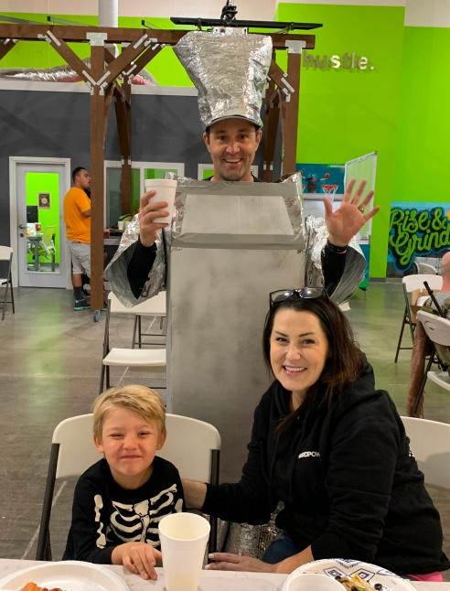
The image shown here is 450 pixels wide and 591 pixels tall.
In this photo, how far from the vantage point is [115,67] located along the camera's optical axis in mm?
6719

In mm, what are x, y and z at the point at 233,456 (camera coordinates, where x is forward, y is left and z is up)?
(1982, -31, -578)

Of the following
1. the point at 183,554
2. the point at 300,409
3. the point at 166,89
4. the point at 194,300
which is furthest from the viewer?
the point at 166,89

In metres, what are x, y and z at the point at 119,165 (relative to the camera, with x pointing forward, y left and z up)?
(9.41, 1.81, 2.23)

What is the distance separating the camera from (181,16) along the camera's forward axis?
11711 millimetres

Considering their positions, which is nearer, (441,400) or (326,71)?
(441,400)

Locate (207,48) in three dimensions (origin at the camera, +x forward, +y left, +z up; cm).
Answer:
(187, 6, 84)

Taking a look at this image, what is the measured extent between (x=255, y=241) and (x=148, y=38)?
5.65m

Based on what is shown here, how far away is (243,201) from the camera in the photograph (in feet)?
5.84

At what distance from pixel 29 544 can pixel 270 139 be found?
7.96 meters

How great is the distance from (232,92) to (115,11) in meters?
9.67

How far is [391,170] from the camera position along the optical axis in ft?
33.4

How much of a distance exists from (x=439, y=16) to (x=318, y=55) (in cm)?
263

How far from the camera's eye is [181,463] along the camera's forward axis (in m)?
1.73

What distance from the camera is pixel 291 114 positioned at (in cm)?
689

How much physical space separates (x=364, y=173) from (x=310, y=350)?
8.25 m

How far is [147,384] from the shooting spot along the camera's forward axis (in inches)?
179

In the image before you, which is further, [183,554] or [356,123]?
[356,123]

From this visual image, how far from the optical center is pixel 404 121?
10.8m

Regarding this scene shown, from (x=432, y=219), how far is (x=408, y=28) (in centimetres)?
366

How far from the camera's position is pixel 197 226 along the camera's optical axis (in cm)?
178

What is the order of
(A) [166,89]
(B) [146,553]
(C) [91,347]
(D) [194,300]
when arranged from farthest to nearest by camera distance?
(A) [166,89]
(C) [91,347]
(D) [194,300]
(B) [146,553]

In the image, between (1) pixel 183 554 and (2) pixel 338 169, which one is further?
(2) pixel 338 169
